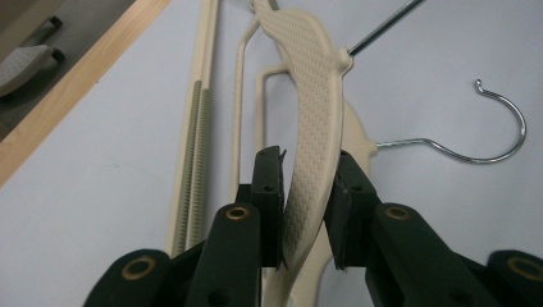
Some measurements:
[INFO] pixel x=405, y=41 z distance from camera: 19.1 cm.
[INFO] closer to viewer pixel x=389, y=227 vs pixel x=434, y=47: Pixel x=389, y=227.
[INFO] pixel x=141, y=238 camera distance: 18.4 cm.
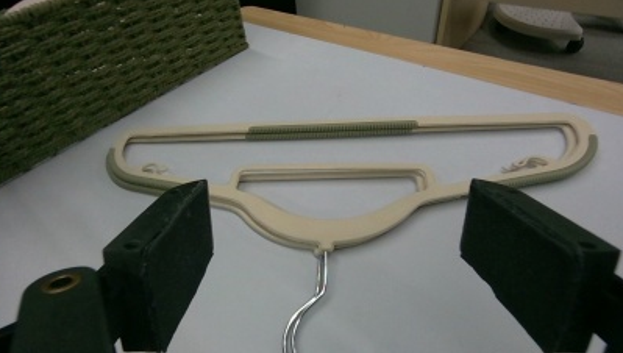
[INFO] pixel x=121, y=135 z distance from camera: 32.9 cm.
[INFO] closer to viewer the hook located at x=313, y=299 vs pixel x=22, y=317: Pixel x=22, y=317.
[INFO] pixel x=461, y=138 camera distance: 29.2 cm.
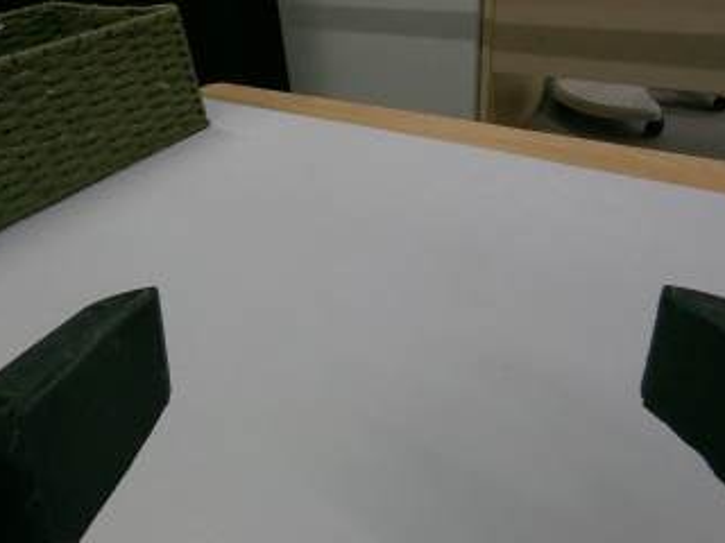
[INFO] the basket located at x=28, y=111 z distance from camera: 39.8 cm.
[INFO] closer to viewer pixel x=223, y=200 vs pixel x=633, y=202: Pixel x=633, y=202.
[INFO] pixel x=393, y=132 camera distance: 48.5 cm.
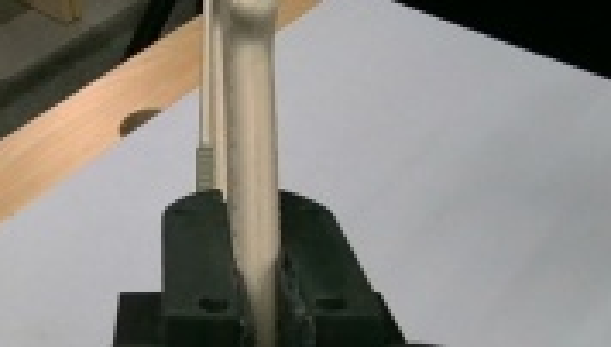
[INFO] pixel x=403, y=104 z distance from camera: 59.1 cm.
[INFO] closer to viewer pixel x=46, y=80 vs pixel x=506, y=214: Pixel x=506, y=214.
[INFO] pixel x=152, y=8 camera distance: 157.2 cm.
